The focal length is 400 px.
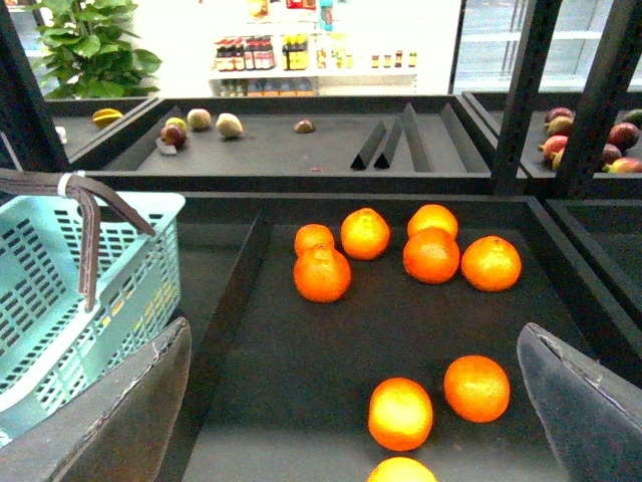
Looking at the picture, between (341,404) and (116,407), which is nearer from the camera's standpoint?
(116,407)

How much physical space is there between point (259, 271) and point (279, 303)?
9.8cm

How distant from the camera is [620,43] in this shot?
0.657 meters

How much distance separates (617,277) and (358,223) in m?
0.429

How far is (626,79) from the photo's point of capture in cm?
70.2

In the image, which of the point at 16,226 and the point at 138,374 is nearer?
the point at 138,374

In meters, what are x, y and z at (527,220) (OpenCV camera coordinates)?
(0.425, -0.053, 0.821)

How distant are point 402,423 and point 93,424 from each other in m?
0.439

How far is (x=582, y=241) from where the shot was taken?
0.702 metres

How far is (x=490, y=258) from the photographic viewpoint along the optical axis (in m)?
0.670

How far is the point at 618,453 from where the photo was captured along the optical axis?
0.232ft

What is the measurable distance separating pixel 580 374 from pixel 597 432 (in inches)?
0.42

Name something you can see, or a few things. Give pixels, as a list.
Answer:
- leafy plant [95,45]

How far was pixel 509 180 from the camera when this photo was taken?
853 millimetres

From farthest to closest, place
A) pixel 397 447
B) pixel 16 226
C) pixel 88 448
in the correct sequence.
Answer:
pixel 16 226, pixel 397 447, pixel 88 448

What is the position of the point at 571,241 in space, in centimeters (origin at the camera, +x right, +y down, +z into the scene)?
(45.8, -0.8, 72.7)

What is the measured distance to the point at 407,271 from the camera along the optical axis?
739mm

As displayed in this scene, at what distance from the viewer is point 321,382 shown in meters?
0.569
